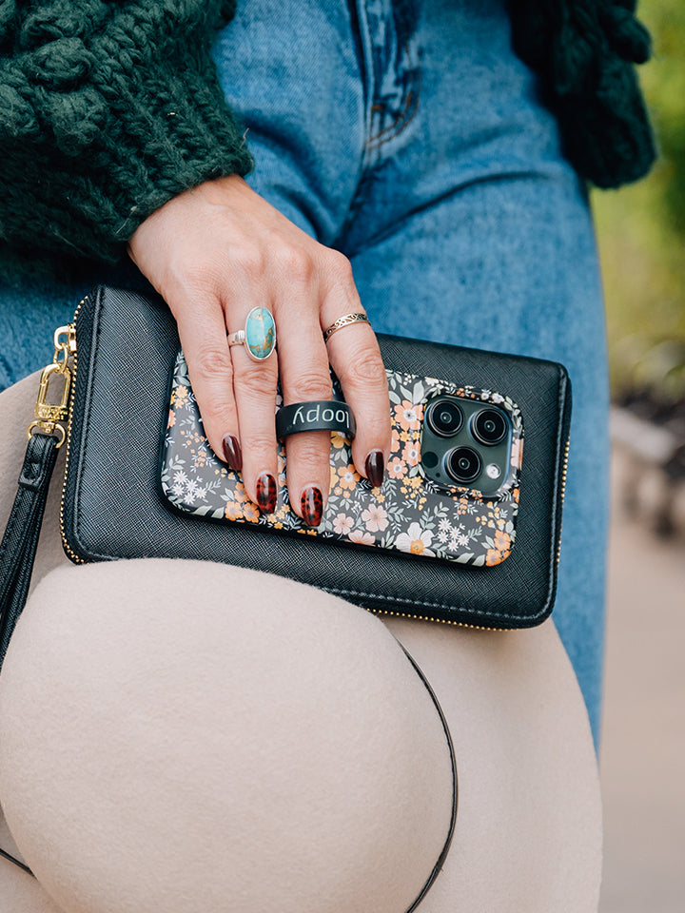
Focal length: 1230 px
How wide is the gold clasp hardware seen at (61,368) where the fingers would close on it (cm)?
1.3 centimeters.
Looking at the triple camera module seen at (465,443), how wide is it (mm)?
43 millimeters.
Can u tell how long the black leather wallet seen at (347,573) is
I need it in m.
0.204 meters.
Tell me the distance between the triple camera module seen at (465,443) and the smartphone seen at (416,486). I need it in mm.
31 millimeters.
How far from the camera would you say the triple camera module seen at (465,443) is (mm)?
533 millimeters.
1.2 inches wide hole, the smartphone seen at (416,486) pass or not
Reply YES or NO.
NO.
